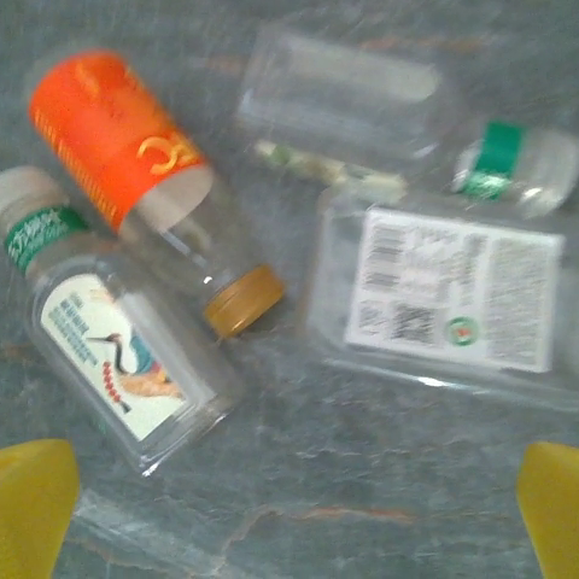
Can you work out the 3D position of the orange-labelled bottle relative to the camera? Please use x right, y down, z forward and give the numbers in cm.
(-6.3, -4.2, 21.6)
